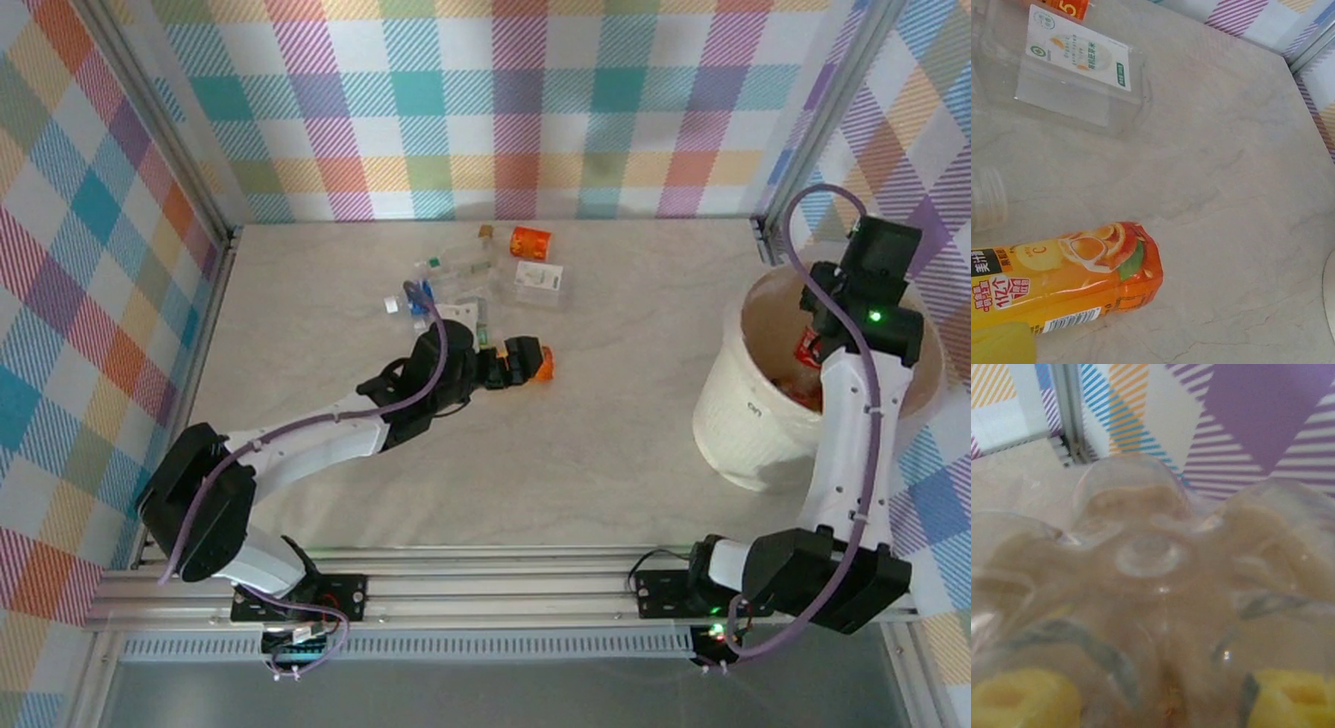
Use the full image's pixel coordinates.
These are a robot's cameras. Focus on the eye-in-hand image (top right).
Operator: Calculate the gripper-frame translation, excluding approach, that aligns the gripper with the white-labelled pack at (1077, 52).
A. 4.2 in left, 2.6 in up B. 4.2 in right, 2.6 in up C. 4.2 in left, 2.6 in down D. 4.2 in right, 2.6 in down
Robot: A
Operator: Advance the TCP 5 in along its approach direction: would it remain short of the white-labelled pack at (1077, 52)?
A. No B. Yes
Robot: B
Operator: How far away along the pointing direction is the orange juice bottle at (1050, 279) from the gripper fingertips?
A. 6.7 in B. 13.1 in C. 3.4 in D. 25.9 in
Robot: C
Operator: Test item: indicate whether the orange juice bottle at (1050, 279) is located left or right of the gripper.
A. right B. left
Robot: B
